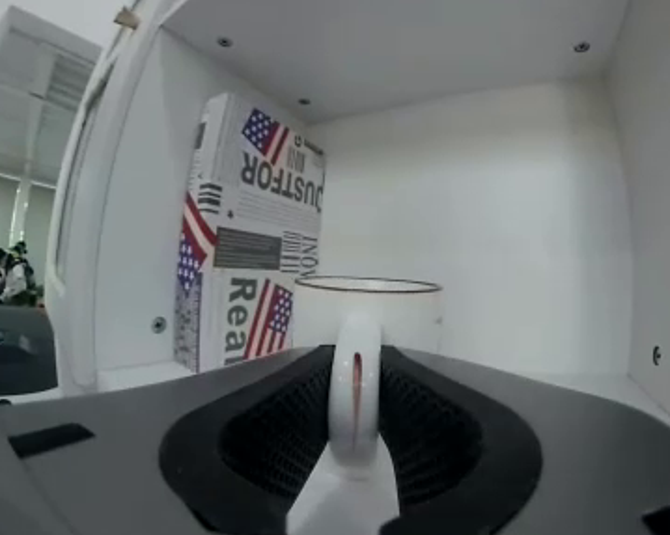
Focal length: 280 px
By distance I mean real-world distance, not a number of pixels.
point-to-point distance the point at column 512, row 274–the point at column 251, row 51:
35.0 centimetres
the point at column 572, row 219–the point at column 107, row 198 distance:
41.5 centimetres
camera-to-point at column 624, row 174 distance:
18.1 centimetres
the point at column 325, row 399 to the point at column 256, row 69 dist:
31.4 centimetres
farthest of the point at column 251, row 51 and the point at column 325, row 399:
the point at column 251, row 51
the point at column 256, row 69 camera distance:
25.8 centimetres
